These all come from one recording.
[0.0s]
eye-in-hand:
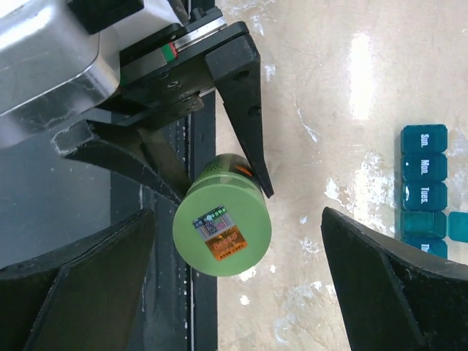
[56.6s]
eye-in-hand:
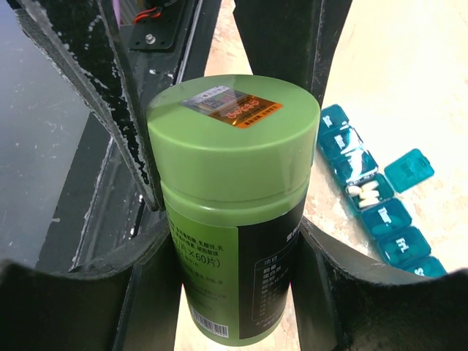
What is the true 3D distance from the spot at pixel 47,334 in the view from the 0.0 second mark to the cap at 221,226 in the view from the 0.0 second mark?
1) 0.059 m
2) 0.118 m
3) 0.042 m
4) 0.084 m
4)

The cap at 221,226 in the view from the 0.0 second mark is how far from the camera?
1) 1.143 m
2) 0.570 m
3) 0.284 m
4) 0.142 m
4)

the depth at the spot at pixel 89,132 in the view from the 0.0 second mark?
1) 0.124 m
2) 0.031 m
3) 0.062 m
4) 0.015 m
1)

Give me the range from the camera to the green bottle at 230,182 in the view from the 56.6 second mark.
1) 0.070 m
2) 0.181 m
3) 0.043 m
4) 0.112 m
1)

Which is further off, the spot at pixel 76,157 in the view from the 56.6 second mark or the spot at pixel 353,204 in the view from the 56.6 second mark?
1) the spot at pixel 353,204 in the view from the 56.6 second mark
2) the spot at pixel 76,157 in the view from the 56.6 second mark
2)

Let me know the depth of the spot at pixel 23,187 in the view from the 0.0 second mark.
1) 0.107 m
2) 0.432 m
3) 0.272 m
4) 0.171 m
2)

